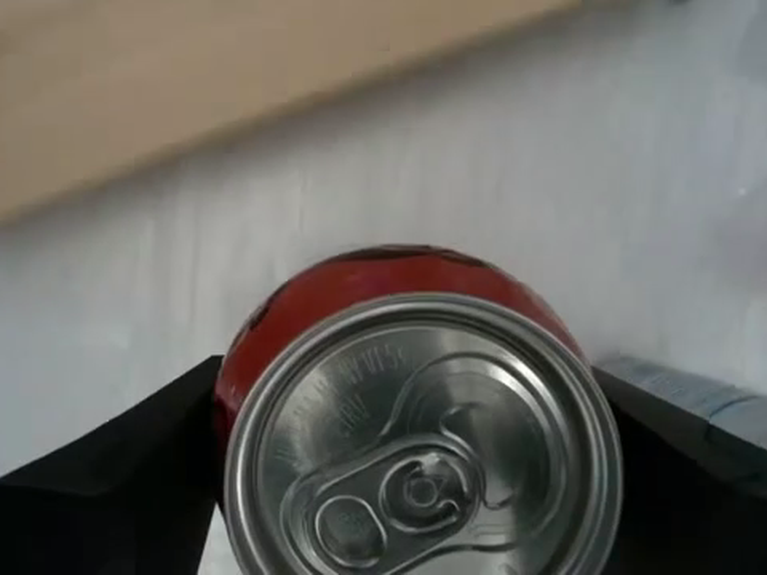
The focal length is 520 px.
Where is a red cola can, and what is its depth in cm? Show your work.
Location: (417, 424)
Edge pixels: (218, 410), (609, 410)
Size in pixels = 609 - 218 = 391 px
Physical size: about 5.7 cm
Distance = focal length * physical size / size in pixels = 520 * 5.7 / 391 = 7.6 cm
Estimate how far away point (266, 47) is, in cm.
18.9
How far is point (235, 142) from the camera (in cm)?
23.6
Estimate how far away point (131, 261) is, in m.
0.239
